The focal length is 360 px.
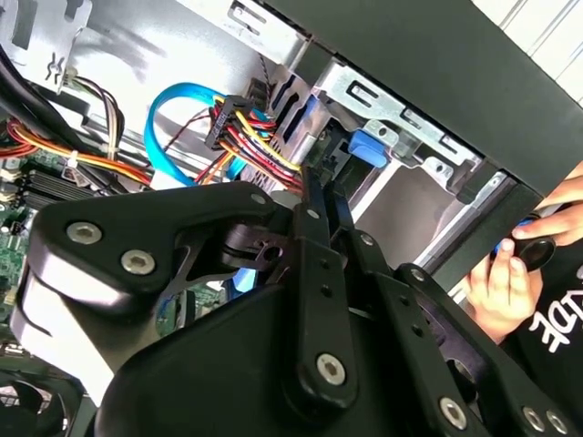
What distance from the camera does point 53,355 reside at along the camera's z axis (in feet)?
0.248

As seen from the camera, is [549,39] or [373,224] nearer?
[373,224]

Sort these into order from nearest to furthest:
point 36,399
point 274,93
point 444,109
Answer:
1. point 444,109
2. point 274,93
3. point 36,399

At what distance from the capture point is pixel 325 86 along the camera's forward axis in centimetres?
12.7

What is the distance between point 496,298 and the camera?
0.402 m

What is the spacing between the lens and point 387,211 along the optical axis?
0.255 meters

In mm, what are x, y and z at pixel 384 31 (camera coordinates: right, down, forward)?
(31, -60, 116)

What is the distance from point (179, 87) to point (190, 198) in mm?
90

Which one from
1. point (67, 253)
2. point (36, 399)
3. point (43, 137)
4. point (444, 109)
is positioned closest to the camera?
point (67, 253)

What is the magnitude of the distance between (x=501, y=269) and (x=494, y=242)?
24.9 centimetres

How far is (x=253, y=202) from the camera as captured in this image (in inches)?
4.25

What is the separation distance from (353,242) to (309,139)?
0.201 feet

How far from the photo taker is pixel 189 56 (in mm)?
267

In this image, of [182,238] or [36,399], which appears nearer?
[182,238]

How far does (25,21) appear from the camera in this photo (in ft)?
0.628

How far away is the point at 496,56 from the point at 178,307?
30.7 centimetres

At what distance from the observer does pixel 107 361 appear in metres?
0.064

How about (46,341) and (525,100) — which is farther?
(525,100)

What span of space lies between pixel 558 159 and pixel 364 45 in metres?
0.104

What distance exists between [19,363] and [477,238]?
16.68 inches

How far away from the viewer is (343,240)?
125 millimetres

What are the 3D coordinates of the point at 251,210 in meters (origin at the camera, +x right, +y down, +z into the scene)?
(-0.011, -0.002, 0.104)

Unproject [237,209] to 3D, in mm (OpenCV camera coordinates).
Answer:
(-15, -2, 101)
